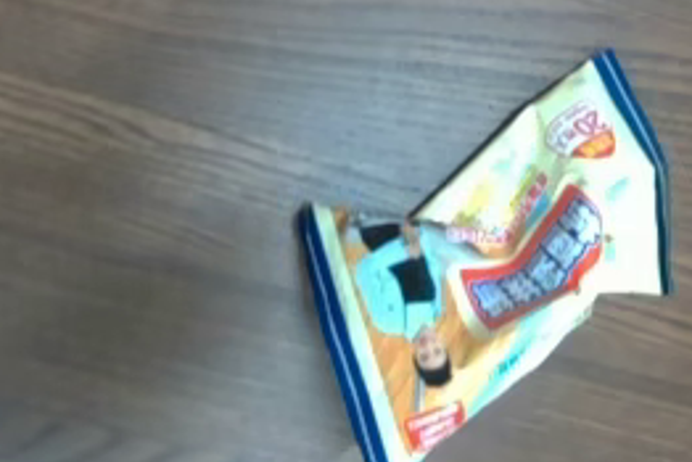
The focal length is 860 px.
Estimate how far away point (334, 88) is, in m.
0.46
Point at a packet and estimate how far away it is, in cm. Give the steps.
Position in the image: (458, 286)
Edges: (334, 355), (665, 179)
Size in pixels = √((665 - 334)² + (355 - 179)²) = 375 px
Physical size ≈ 19.4 cm
Depth = focal length × physical size / size in pixels = 860 × 19.4 / 375 = 44.5 cm
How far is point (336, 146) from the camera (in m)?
0.46
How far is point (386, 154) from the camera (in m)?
0.46
